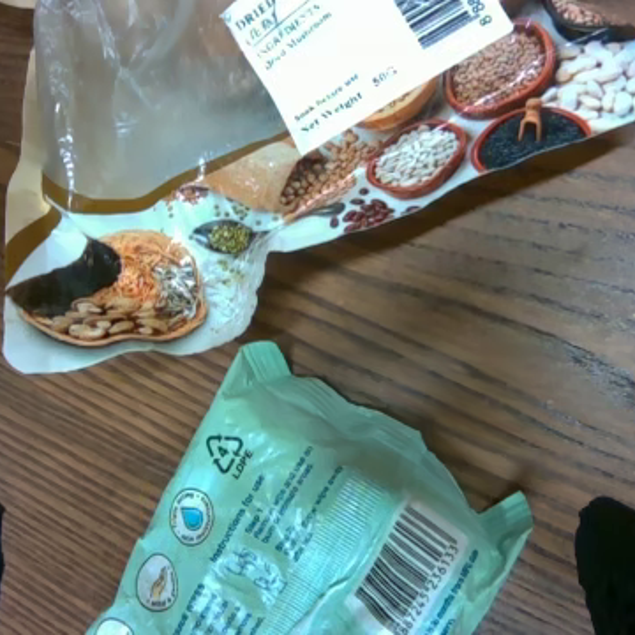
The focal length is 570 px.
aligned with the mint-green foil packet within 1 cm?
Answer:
No
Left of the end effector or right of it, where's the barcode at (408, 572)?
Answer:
Right
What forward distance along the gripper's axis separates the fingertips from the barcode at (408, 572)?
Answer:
Around 1.5 cm
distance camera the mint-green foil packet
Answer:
Around 12.6 cm
